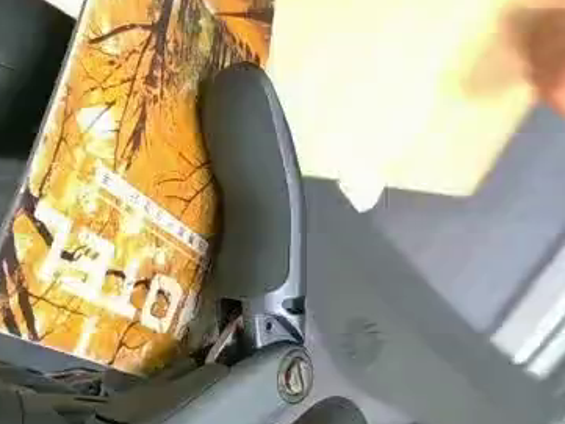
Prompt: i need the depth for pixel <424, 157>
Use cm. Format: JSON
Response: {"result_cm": 54.2}

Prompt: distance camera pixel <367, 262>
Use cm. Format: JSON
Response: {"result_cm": 141.1}

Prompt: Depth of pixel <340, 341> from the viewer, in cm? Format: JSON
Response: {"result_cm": 135.5}

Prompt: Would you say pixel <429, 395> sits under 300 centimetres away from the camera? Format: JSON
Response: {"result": true}

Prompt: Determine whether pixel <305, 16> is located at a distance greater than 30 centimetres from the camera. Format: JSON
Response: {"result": true}

